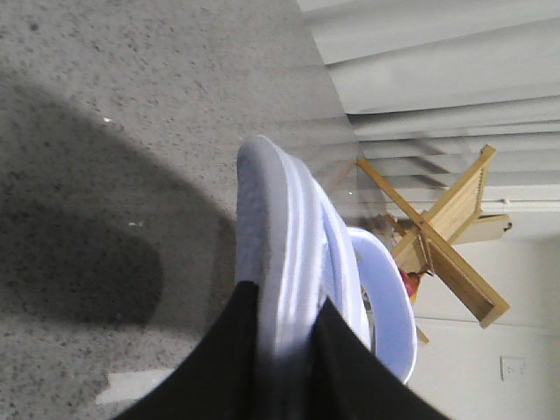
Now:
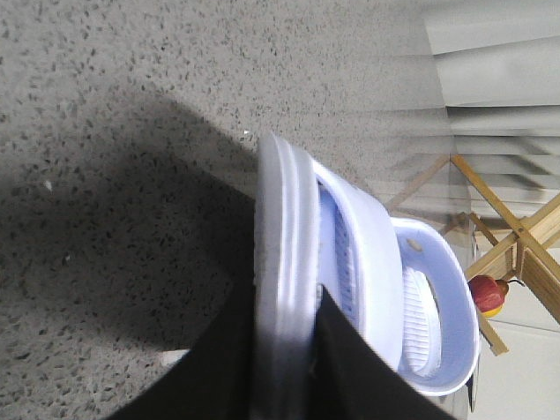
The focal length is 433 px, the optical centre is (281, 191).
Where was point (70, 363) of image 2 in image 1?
out of view
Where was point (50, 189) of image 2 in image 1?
out of view
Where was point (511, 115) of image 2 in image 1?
[405, 119]
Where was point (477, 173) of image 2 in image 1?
[385, 176]
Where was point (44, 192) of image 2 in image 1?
out of view
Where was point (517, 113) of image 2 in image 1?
[410, 117]
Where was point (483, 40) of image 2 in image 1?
[366, 49]
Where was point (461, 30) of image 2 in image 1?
[345, 41]
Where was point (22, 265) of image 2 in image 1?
out of view
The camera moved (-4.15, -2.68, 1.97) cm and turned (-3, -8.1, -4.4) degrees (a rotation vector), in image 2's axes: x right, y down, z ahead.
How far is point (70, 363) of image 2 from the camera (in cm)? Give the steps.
Match in image 1: out of view, so can't triangulate
Estimated depth ≈ 14.4 cm
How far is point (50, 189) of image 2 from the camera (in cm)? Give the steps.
Match in image 1: out of view, so can't triangulate
Estimated depth ≈ 13.4 cm
